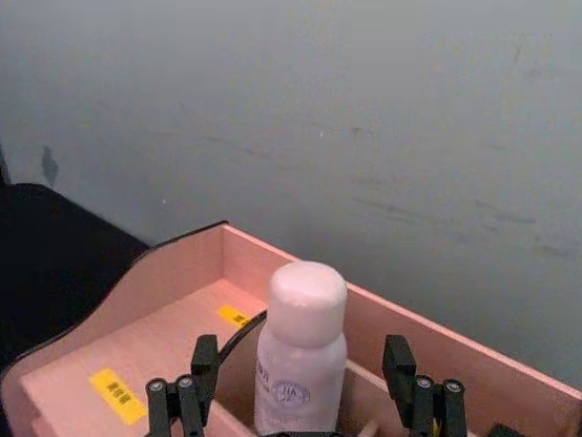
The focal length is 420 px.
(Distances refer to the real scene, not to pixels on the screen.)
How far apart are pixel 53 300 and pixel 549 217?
49.0cm

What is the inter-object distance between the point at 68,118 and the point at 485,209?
2.020ft

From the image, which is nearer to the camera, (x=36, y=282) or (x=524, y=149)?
(x=524, y=149)

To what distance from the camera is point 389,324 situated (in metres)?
0.267

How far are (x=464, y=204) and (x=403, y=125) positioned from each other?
75 mm

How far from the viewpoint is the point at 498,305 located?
0.318 meters

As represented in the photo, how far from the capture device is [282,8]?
353 millimetres

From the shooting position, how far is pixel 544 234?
28.4 centimetres

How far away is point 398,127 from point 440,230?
0.087m

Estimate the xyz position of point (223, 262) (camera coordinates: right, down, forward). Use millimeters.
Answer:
(-61, 39, 370)

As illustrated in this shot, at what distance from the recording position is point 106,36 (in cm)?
51.7

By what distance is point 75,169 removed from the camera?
681 mm

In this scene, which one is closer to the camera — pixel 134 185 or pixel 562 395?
pixel 562 395

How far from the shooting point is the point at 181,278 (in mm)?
338

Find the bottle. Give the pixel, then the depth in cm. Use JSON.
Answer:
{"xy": [305, 312], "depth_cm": 17.5}

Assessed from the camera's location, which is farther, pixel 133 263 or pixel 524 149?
pixel 133 263

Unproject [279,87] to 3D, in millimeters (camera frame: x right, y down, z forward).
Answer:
(-10, -120, 379)

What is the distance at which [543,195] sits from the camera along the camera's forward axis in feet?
0.908
